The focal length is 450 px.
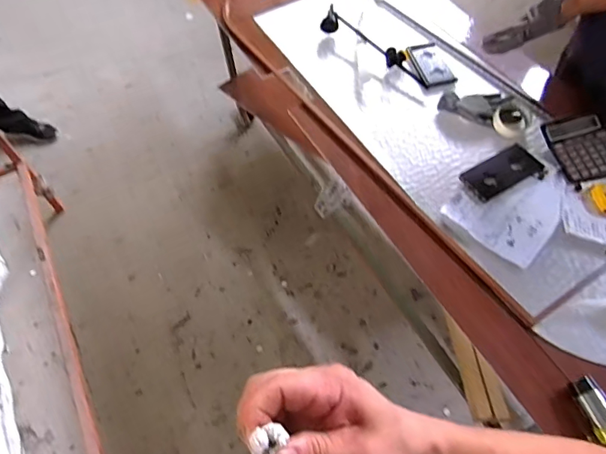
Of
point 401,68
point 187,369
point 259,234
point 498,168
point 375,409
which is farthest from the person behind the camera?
point 259,234

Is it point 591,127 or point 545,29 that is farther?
point 591,127

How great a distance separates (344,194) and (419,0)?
847mm

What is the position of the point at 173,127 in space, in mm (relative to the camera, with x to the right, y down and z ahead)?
(-660, -508, 2298)

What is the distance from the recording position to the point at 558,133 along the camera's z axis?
3.486 ft

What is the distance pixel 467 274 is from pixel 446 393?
0.766 meters

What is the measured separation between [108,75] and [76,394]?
1.845 meters

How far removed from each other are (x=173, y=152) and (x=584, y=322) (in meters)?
1.928

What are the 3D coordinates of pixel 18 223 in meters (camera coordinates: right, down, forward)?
(-1.301, -0.015, 2.069)

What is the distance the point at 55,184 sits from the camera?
87.57 inches

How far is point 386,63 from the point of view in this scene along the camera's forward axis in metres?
1.269

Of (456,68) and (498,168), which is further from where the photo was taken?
(456,68)

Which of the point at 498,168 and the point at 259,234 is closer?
the point at 498,168

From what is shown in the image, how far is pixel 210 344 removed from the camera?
168.9cm

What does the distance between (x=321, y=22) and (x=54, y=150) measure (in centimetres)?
166.8

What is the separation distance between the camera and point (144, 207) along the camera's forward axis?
2098 mm

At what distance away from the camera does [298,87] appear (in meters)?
1.235

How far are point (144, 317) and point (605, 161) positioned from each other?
1578mm

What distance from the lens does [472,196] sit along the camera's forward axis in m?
1.015

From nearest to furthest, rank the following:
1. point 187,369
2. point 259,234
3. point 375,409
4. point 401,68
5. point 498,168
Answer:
point 375,409 < point 498,168 < point 401,68 < point 187,369 < point 259,234

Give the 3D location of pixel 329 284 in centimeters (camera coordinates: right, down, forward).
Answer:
(10.7, 23.1, 179.4)

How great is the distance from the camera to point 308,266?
6.090 feet

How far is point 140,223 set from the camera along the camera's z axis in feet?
6.707
